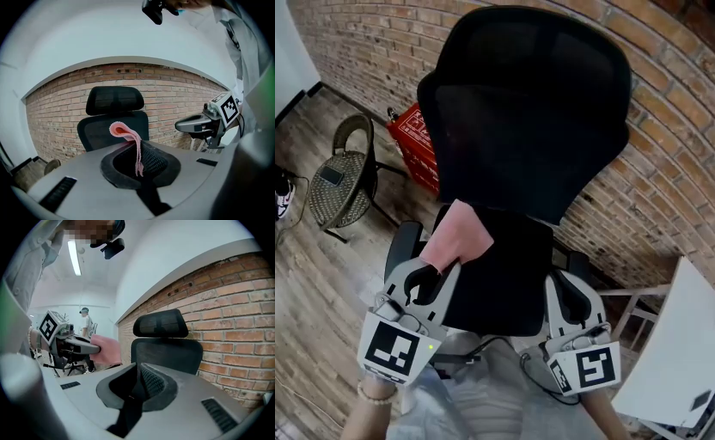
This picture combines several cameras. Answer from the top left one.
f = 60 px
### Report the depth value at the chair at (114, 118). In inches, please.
17.9 inches

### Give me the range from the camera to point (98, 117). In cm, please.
40.2 centimetres

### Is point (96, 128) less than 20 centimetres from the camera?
no

